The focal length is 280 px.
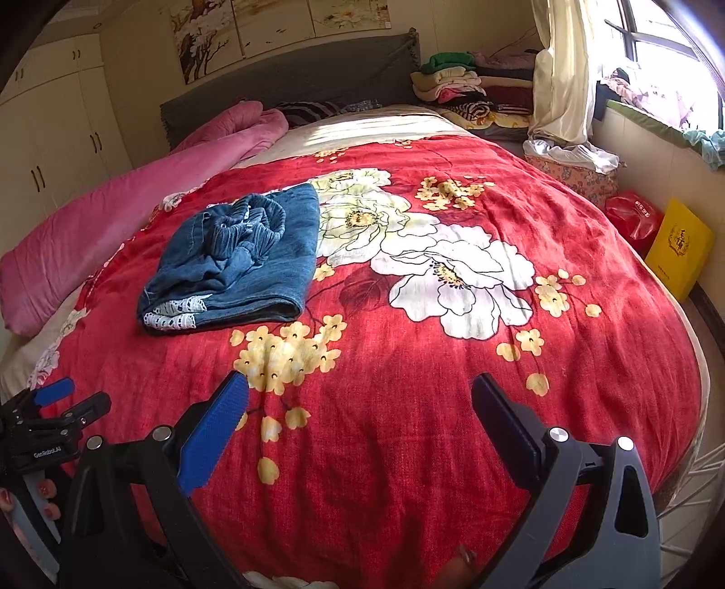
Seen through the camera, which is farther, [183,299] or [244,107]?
[244,107]

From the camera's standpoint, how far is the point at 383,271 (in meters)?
0.241

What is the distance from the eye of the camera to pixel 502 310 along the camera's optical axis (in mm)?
195

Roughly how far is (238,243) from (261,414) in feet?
0.566

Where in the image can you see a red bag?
[632, 217]

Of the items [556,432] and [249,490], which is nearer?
[556,432]

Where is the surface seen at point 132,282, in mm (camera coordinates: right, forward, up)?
(-374, 342, 25)

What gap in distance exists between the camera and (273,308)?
216mm

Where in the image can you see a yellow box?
(680, 246)

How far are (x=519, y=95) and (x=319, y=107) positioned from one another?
1.256 m

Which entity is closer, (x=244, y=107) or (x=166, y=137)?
(x=244, y=107)

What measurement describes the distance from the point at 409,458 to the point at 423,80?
2.031 m

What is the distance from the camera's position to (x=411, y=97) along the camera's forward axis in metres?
1.618

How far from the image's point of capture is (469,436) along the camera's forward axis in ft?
0.439

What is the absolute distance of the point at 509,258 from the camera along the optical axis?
233 mm

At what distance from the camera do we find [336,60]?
58.05 inches

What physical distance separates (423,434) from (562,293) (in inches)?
6.53

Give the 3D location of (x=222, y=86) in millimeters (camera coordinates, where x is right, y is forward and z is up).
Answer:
(-1106, 1540, 1695)

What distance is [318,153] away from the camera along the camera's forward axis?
2.051 feet
